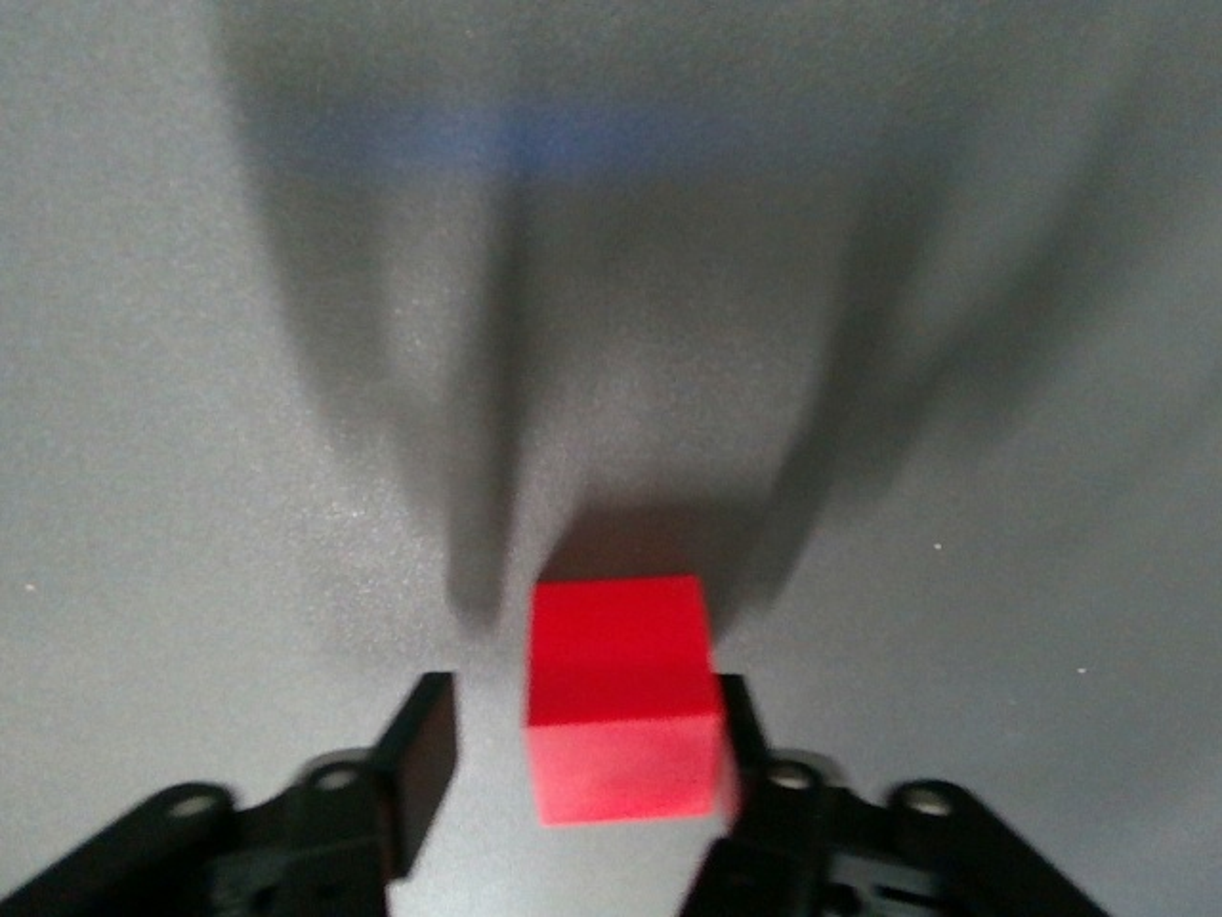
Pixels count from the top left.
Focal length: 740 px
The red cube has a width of 34 millimeters.
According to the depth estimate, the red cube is 131 millimeters from the camera.
